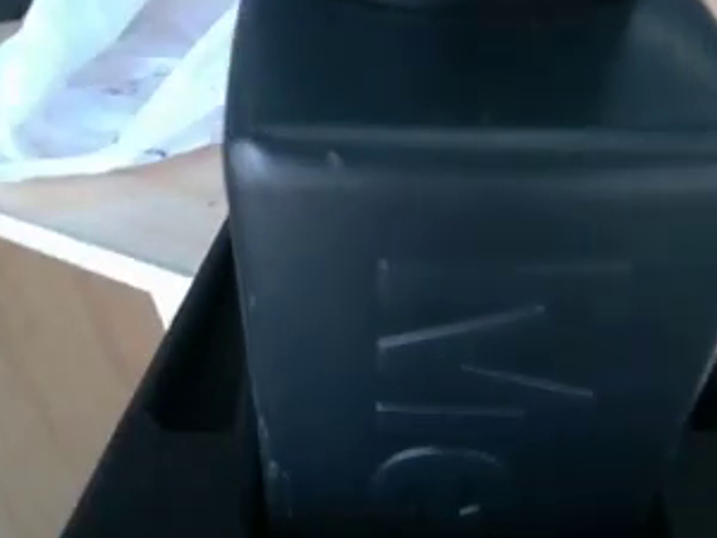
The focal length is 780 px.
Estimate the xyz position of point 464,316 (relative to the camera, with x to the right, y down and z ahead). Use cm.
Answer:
(0.8, 0.3, 5.7)

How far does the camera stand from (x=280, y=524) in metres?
0.07

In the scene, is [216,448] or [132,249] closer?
[216,448]

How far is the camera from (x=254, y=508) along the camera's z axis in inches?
2.93

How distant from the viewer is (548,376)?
61 millimetres

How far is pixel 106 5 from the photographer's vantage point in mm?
611

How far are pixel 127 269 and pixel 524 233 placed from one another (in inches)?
14.39

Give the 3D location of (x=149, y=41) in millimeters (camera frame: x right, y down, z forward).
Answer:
(-166, -180, 619)

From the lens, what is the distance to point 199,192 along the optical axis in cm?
43.5

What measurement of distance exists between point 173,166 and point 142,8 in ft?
0.83

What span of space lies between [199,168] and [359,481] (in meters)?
0.40

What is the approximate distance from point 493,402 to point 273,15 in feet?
0.11

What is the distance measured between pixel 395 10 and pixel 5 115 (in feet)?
1.67

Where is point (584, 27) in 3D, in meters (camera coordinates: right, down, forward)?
(0.017, -0.018, 0.058)

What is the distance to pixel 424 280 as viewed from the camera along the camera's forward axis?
0.06 metres

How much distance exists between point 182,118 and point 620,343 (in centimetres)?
42.2

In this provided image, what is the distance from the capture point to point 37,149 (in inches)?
19.02

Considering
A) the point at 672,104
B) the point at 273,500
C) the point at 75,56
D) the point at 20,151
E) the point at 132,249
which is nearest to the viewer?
the point at 672,104

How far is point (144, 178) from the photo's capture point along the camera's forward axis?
0.46 metres

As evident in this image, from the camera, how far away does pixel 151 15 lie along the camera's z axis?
65.0cm

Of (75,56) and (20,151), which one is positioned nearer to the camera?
(20,151)

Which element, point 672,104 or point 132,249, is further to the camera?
point 132,249

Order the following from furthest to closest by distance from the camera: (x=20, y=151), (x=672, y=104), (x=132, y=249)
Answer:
(x=20, y=151) > (x=132, y=249) > (x=672, y=104)
